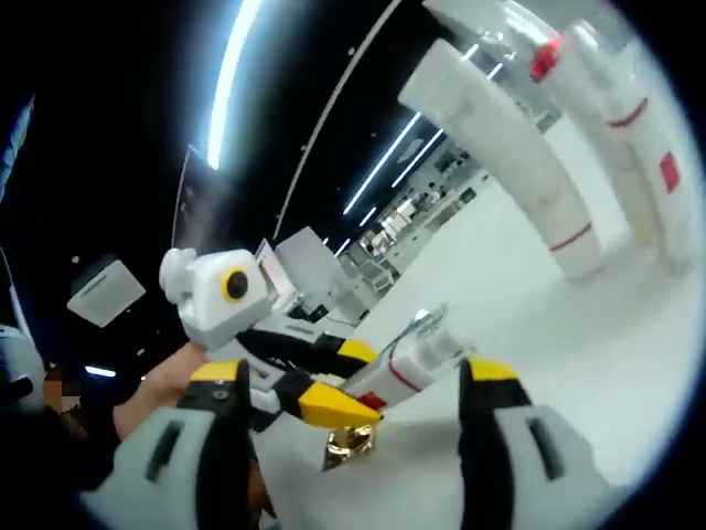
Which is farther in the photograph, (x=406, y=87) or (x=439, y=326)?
(x=406, y=87)

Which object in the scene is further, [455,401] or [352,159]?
[352,159]

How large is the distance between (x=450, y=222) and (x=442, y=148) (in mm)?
4377

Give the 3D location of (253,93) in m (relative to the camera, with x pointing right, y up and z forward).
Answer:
(-0.968, 1.648, 1.676)

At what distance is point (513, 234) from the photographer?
0.27 meters

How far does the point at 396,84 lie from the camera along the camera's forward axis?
9.161 feet

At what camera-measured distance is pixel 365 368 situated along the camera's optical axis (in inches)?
5.35

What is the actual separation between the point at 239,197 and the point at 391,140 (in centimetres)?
437.9

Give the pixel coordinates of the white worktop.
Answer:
(574,331)

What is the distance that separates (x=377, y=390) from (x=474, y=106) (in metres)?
0.18

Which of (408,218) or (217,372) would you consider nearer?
(217,372)

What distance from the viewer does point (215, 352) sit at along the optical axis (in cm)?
14.4

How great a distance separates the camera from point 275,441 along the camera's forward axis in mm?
277

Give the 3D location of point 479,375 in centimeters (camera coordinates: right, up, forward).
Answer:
(5.5, -5.0, 8.0)

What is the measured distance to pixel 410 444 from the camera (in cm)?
11.9

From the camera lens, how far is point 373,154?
14.250ft

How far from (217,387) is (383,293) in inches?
142.25

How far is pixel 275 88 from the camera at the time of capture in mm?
1788
